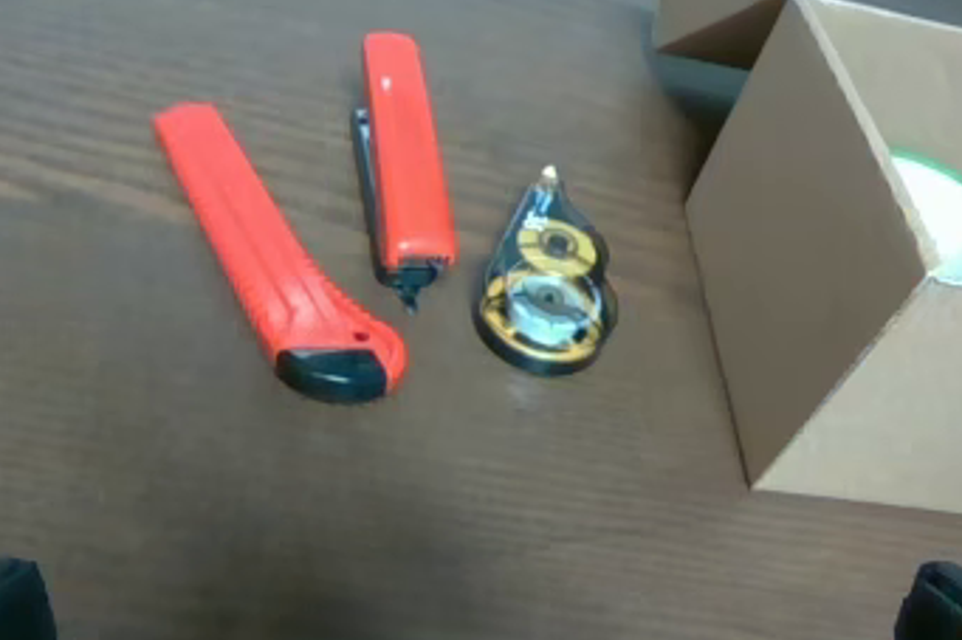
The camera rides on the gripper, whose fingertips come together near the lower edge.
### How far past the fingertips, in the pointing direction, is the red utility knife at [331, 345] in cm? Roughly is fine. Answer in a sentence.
The remaining forward travel before the fingers are even with the red utility knife at [331, 345] is 16 cm.

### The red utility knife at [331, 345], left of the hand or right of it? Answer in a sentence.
With the gripper as reference, the red utility knife at [331, 345] sits to the left.

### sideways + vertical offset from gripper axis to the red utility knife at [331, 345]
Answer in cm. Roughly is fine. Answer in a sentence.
In the end effector's frame, pointing the fingers straight at the red utility knife at [331, 345] calls for a shift of 4 cm to the left and 6 cm down.

